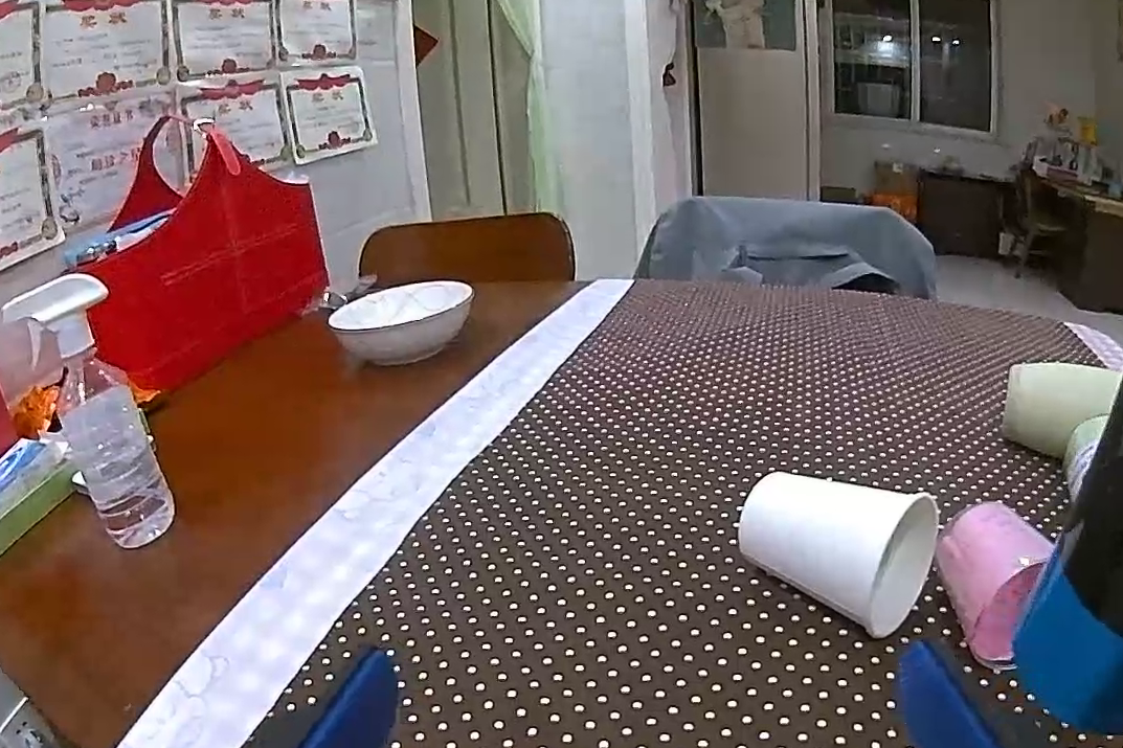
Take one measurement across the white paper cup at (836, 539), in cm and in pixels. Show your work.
Actual span ≈ 6.1 cm
Endpoints: (826, 606), (845, 483)
Span in the image = √((845 − 826)² + (606 − 483)²) = 124 px
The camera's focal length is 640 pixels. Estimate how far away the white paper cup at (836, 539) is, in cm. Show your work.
Distance from the camera = focal length × actual span / span in the image = 640 × 6.1 / 124 = 31.5 cm
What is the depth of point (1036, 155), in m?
3.74
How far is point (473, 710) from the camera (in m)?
0.27
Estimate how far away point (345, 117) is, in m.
1.18
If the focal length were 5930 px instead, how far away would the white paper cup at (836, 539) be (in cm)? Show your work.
Distance from the camera = focal length × actual span / span in the image = 5930 × 6.1 / 124 = 291.7 cm
